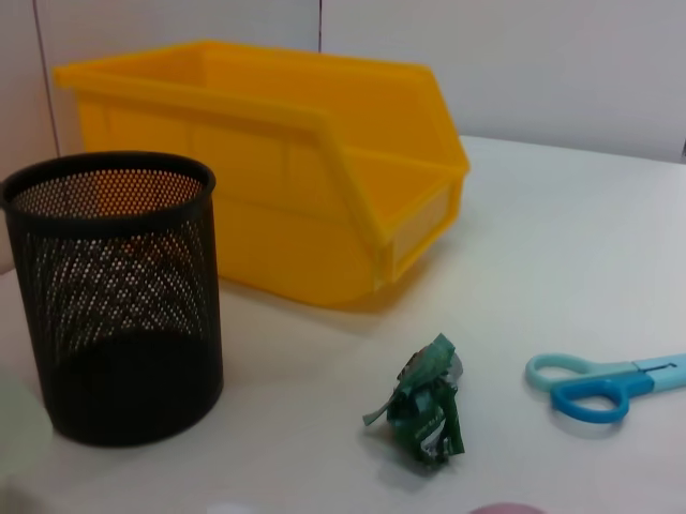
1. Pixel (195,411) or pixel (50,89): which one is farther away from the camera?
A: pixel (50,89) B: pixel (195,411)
A
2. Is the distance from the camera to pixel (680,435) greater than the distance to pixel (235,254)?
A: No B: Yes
A
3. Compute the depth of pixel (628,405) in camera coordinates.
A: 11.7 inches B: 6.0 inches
A
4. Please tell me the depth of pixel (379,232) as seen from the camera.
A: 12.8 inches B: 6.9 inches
A
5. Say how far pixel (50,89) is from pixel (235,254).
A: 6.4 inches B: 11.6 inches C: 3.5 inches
A
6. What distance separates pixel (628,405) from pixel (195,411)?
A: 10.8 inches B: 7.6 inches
B
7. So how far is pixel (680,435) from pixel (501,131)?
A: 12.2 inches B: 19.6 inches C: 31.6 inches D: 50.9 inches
B
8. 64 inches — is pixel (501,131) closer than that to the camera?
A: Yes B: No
A
